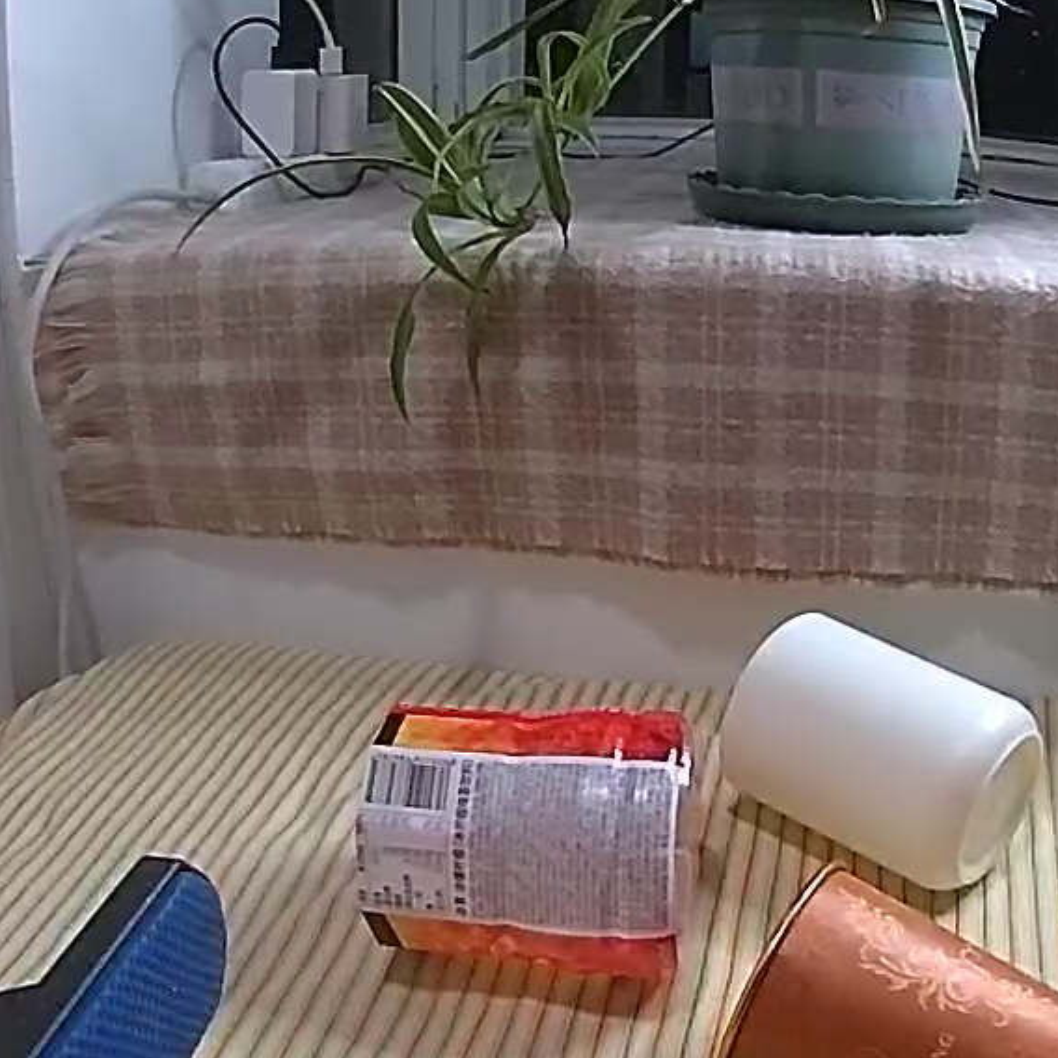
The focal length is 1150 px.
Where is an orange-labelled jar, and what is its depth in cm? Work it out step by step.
Location: (526, 848)
Edge pixels: (515, 960), (529, 714)
Size in pixels = sqrt((529 - 515)**2 + (960 - 714)**2) = 246 px
Real size ~ 7.3 cm
Distance = focal length * real size / size in pixels = 1150 * 7.3 / 246 = 34.1 cm
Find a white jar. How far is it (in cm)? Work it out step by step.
Location: (880, 746)
Edge pixels: (833, 843), (925, 660)
Size in pixels = sqrt((925 - 833)**2 + (843 - 660)**2) = 205 px
Real size ~ 7.0 cm
Distance = focal length * real size / size in pixels = 1150 * 7.0 / 205 = 39.3 cm
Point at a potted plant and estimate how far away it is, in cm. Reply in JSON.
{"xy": [833, 84], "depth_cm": 49.1}
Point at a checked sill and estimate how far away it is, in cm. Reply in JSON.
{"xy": [926, 438], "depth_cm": 45.2}
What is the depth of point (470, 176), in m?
0.409
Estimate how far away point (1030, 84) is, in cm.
110.3
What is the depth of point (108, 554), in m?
0.523
